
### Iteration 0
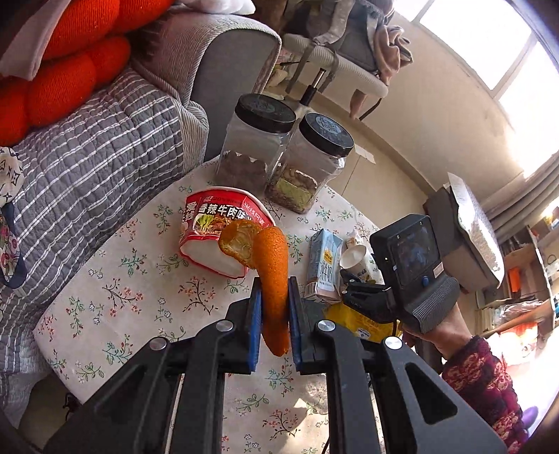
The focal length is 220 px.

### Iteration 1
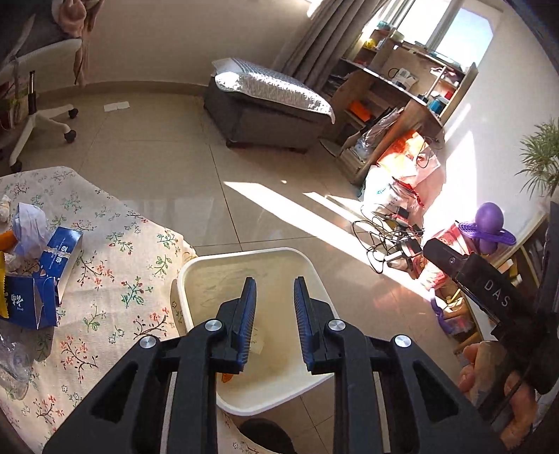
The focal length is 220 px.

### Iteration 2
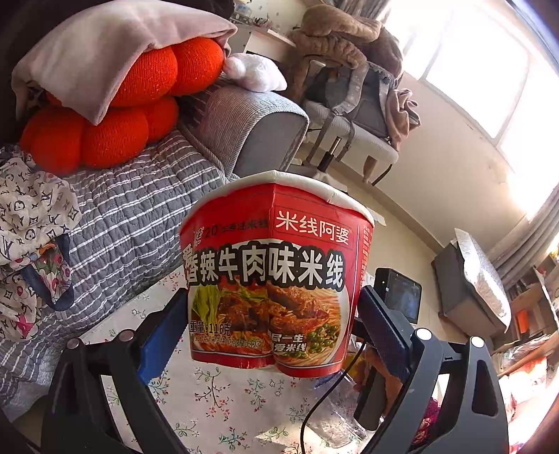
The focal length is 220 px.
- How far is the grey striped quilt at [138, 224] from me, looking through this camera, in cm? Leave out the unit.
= 24.7
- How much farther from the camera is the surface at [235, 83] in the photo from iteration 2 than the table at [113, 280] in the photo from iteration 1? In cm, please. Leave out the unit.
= 12.9
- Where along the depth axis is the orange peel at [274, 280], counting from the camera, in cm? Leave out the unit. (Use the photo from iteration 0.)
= 10.6
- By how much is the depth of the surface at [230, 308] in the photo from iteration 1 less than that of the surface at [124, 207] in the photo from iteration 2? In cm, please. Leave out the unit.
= 14.9
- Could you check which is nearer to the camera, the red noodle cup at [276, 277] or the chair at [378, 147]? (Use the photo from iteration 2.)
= red noodle cup
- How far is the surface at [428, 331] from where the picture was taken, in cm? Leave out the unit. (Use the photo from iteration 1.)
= 76.3
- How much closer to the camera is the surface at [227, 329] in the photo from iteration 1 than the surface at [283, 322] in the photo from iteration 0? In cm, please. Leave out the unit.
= 3.0
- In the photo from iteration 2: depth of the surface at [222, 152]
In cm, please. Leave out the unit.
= 36.2
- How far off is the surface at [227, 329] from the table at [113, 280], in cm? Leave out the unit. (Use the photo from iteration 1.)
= 22.7
